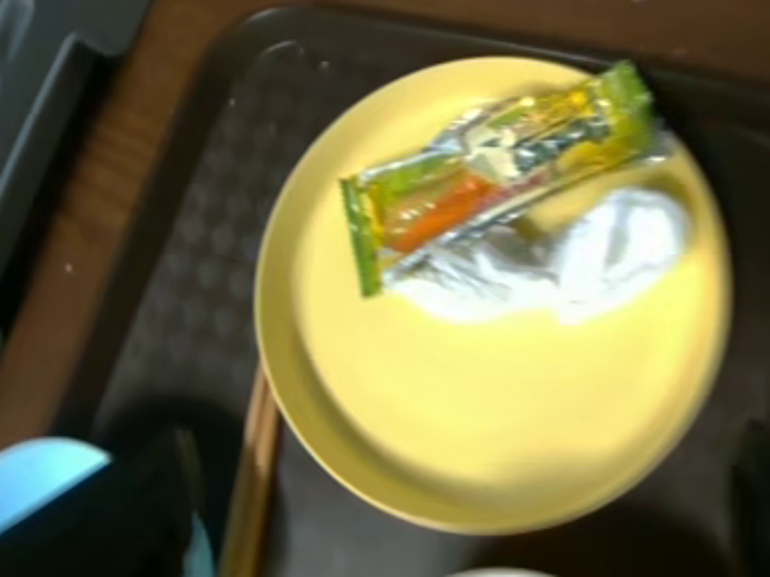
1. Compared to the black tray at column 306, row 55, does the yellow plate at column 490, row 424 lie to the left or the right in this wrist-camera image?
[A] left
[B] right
B
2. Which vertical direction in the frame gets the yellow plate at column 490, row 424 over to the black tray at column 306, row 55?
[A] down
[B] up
B
